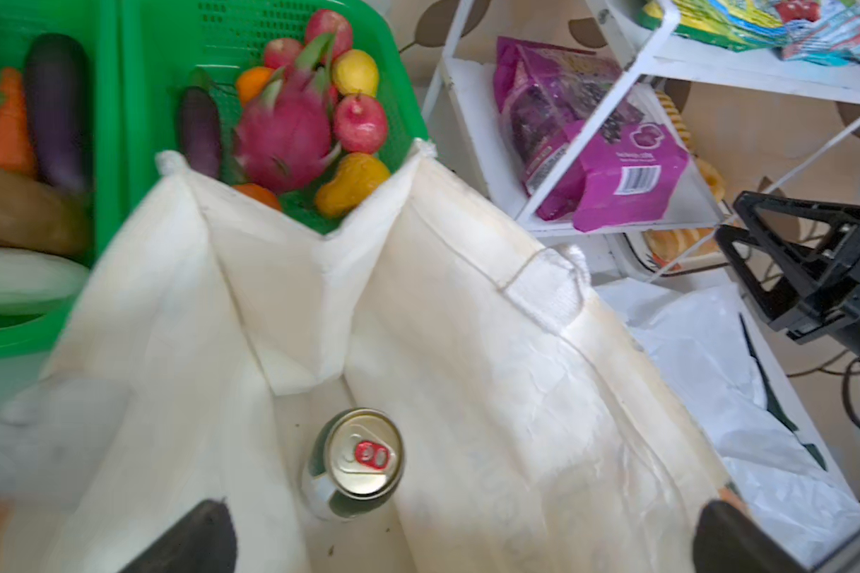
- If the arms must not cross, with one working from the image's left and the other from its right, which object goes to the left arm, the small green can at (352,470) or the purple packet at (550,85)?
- The small green can
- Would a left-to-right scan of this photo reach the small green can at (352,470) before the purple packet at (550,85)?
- Yes
